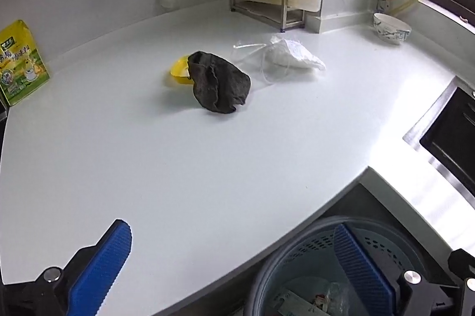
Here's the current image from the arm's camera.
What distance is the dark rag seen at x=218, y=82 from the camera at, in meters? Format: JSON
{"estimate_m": 0.352}

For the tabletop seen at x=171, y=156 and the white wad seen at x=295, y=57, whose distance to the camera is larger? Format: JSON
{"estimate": "white wad"}

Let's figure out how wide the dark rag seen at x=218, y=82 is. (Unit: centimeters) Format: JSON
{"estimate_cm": 8.9}

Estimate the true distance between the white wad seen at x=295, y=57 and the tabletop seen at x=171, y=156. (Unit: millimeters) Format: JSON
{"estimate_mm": 263}

